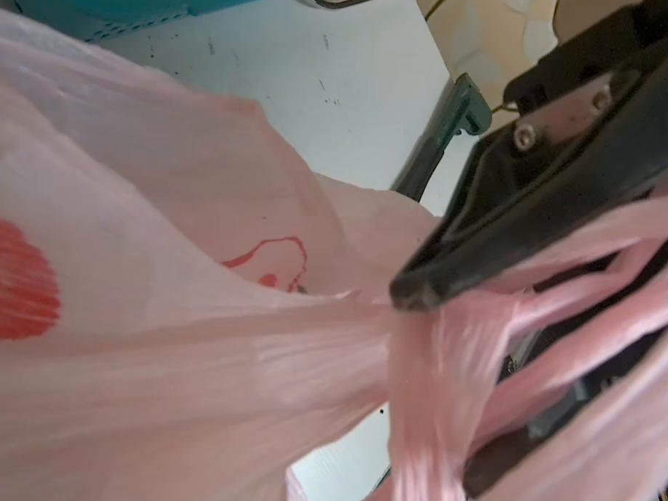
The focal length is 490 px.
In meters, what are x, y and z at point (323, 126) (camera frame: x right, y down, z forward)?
(-0.005, -0.099, 0.446)

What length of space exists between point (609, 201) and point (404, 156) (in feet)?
1.41

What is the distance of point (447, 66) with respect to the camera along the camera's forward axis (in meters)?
0.66

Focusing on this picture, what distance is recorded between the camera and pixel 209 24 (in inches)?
15.89

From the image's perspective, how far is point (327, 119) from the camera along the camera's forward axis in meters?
0.45

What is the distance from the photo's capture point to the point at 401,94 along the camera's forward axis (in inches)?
20.49

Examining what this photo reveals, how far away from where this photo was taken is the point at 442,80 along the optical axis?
571 mm

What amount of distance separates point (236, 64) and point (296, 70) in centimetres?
5.5

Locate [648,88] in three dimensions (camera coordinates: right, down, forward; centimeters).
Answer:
(5.7, -2.8, 8.2)

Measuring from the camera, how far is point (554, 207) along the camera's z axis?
78 mm

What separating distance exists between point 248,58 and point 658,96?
1.231 feet

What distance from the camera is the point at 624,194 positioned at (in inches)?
3.09

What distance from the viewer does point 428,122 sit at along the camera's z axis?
53.7cm

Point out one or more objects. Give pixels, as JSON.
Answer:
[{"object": "pink plastic bag", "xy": [29, 396]}]
